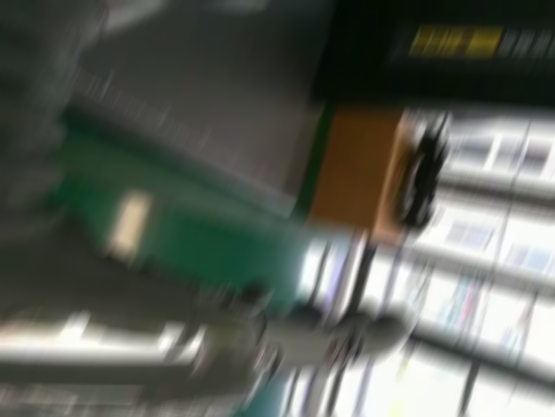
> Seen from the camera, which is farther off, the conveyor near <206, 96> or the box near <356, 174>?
box
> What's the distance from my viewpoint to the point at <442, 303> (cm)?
284.8
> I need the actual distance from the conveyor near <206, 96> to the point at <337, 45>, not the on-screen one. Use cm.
24.0
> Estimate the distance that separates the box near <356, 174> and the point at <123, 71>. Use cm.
41.8
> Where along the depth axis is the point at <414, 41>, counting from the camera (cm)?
44.8
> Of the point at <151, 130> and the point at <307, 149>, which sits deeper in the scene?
point at <307, 149>
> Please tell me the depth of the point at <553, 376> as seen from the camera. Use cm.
224.8
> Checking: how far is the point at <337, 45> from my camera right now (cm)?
50.3
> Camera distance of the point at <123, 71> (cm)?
28.6
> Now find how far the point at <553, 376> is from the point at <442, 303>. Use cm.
84.0
